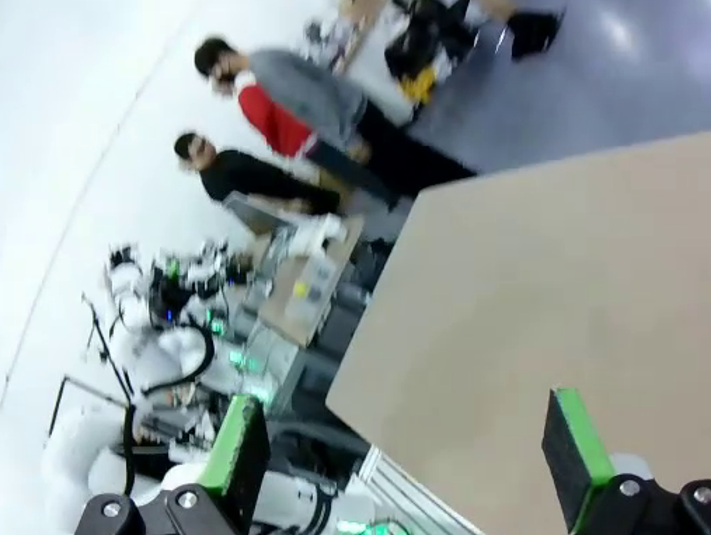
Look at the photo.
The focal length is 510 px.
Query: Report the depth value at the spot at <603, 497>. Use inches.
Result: 3.4 inches or so.
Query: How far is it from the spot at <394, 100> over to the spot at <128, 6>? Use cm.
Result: I get 243.2 centimeters.
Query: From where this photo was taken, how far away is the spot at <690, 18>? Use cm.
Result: Maybe 179.7 centimeters.
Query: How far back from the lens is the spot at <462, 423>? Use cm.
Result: Looks like 75.4 centimeters.
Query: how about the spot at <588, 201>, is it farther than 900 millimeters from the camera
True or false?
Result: false
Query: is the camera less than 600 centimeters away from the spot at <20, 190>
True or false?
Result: true
